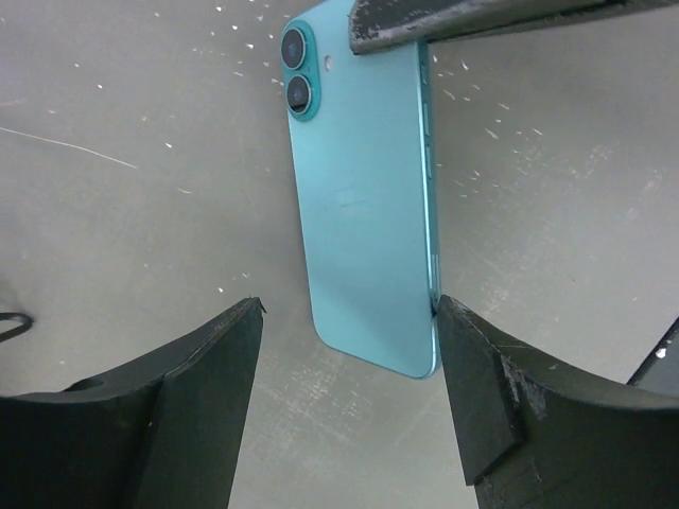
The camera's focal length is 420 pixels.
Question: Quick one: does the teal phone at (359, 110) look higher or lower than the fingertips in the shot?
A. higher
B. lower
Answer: A

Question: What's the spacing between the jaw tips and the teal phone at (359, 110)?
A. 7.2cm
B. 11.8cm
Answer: A

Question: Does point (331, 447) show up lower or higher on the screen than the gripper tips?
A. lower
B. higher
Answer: A

